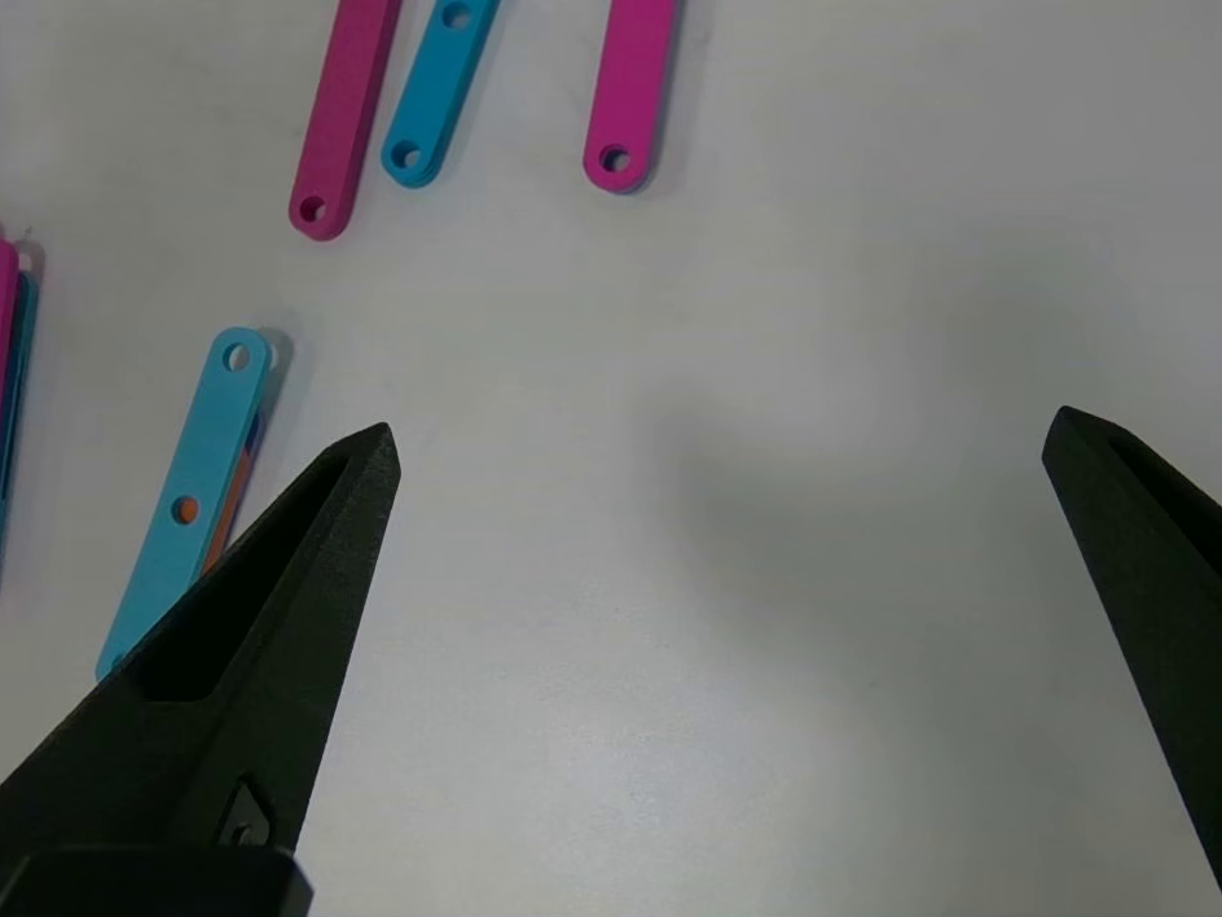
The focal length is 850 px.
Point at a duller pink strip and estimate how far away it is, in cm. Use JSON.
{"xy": [619, 157], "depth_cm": 26.1}
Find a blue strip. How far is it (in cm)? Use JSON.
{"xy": [222, 416], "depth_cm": 26.1}
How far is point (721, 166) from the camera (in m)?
0.26
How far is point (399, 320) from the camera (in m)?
0.27
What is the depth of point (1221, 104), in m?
0.24
